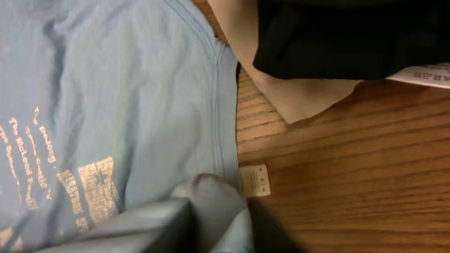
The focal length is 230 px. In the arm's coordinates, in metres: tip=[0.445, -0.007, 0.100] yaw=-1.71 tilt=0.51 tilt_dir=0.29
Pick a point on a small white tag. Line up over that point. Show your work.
Small white tag: pixel (254, 173)
Where the gripper would land: (251, 169)
Gap right in the image ≈ 0.002 m
Gap up in the image ≈ -0.003 m
Image right, in the arm's axes = (cos(yaw), sin(yaw)) = (cos(-1.71), sin(-1.71)) = (-0.139, -0.990)
Image up, in the arm's axes = (-sin(yaw), cos(yaw)) = (0.990, -0.139)
Move = gap right × image right + gap up × image up = 0.002 × (-0.139, -0.990) + (-0.003) × (0.990, -0.139) = (-0.003, -0.002) m
New position = tip + move = (0.445, -0.007) + (-0.003, -0.002) = (0.442, -0.009) m
Length of the move = √((-0.003)² + (-0.002)²) = 0.004 m
Lined up before the move (within 0.02 m)? 0.004 < 0.02, so yes
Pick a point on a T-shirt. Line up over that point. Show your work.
T-shirt: pixel (117, 66)
Where the gripper would land: (251, 169)
Gap right in the image ≈ -0.140 m
Gap up in the image ≈ 0.101 m
Image right, in the arm's axes = (cos(yaw), sin(yaw)) = (cos(-1.71), sin(-1.71)) = (-0.139, -0.990)
Image up, in the arm's axes = (-sin(yaw), cos(yaw)) = (0.990, -0.139)
Move = gap right × image right + gap up × image up = -0.140 × (-0.139, -0.990) + 0.101 × (0.990, -0.139) = (0.119, 0.125) m
New position = tip + move = (0.445, -0.007) + (0.119, 0.125) = (0.564, 0.118) m
Length of the move = √(0.119² + 0.125²) = 0.173 m
Lined up before the move (within 0.02 m)? 0.173 ≥ 0.02, so no
